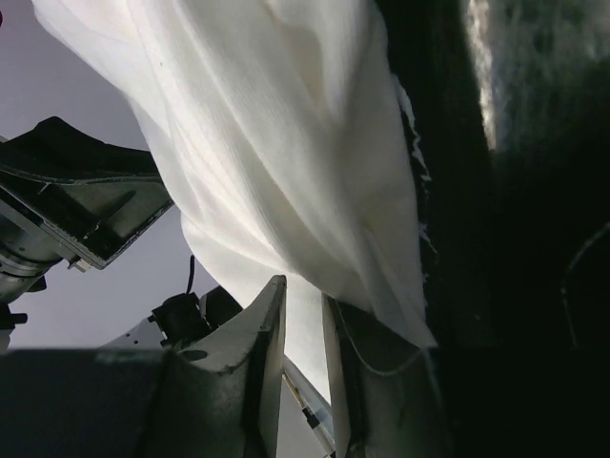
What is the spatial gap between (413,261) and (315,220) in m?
0.031

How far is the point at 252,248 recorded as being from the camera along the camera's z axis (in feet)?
0.530

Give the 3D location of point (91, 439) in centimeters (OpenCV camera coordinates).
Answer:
(-1.8, 1.7, 3.0)

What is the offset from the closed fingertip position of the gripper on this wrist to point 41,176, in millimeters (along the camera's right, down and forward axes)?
(-165, -54, 81)

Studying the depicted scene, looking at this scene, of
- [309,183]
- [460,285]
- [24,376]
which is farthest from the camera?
[309,183]

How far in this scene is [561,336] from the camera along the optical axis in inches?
2.67

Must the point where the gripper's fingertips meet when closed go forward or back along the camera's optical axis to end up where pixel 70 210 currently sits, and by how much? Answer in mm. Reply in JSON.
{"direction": "forward", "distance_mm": 98}

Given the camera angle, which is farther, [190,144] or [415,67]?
[190,144]

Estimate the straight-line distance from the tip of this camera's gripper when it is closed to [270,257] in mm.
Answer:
17

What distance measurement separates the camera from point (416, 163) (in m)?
0.078

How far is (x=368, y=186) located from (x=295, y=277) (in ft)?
0.209

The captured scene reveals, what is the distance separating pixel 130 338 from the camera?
568 millimetres

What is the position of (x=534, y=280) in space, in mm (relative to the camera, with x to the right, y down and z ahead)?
(40, 8, 66)

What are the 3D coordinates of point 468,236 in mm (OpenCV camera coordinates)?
(32, 1, 75)

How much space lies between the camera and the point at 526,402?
31 millimetres

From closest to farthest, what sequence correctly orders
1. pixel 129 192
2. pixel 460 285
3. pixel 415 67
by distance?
pixel 415 67 < pixel 460 285 < pixel 129 192

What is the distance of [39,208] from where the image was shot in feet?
0.778

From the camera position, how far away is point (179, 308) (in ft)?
1.911

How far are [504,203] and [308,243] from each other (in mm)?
67

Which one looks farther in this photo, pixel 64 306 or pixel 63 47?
pixel 64 306

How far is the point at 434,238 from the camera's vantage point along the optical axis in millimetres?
85

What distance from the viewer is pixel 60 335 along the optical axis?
809 mm

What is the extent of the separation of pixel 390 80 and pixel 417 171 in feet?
0.063

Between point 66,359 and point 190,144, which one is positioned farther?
point 190,144

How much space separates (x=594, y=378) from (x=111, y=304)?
95.4 cm

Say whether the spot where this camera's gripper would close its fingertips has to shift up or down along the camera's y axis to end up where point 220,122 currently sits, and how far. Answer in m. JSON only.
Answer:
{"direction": "up", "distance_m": 0.056}
